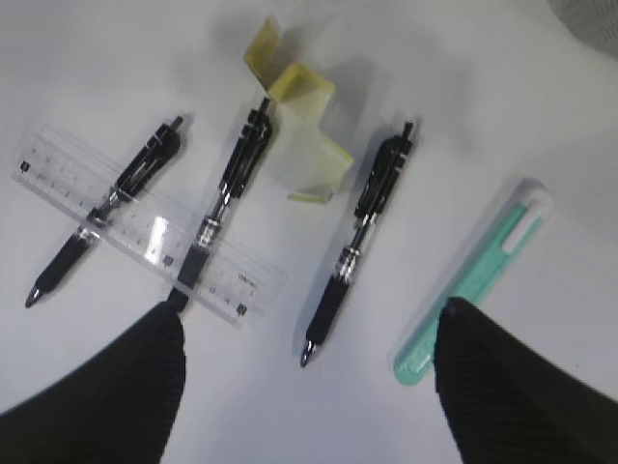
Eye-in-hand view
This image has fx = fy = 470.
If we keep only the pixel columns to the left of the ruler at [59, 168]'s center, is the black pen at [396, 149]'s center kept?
no
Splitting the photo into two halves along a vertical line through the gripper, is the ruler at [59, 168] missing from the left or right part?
right
